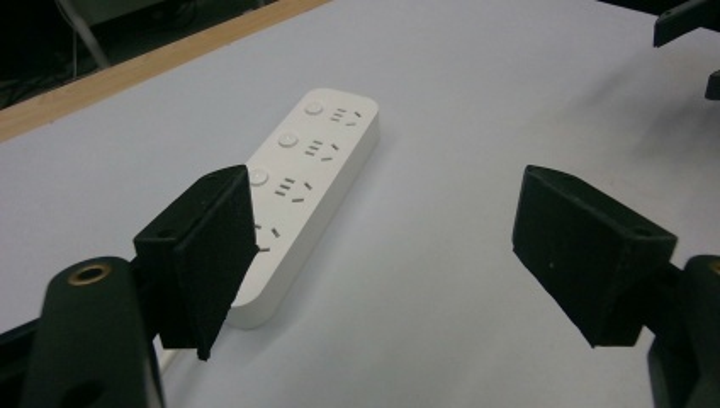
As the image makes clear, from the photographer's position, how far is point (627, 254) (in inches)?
2.79

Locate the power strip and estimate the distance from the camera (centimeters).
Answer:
(315, 170), 26.3 centimeters

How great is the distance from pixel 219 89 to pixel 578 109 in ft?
1.169

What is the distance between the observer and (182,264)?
7.1cm

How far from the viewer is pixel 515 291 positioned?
0.768 ft

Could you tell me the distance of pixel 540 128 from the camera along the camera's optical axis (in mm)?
333

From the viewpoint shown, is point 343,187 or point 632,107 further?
point 632,107

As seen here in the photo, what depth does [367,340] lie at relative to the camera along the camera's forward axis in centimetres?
21.8

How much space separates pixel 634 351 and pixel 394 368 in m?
0.137

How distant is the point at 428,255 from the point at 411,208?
4.2cm

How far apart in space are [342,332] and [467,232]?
0.371ft

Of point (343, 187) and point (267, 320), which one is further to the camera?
point (343, 187)

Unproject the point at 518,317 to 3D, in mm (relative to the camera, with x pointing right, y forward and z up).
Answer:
(96, 223, -69)

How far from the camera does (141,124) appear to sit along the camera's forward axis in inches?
13.76

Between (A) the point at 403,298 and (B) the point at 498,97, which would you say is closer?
(A) the point at 403,298

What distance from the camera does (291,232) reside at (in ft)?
0.757

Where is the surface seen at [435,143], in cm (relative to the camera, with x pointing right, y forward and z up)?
(6.6, 32.3, 5.3)

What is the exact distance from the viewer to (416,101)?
0.362 m
